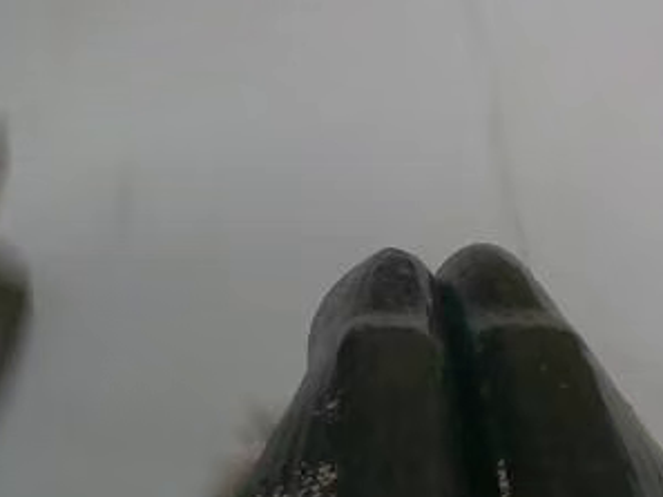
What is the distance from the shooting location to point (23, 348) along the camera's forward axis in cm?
15.7

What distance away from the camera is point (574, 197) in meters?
0.166

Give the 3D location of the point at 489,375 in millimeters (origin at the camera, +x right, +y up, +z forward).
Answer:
(12, -10, 70)

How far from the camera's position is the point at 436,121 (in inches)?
7.50

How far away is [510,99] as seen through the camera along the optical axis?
0.191 meters

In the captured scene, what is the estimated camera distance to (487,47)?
0.679ft

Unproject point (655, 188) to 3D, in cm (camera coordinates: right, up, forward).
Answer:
(6.0, 1.1, 16.3)

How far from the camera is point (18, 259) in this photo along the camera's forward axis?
0.173m

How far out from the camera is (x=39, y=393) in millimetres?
150

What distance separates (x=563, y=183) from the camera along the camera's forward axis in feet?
0.556

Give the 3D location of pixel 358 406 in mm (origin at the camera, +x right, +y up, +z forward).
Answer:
(2, -11, 65)

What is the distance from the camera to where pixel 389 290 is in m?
0.086
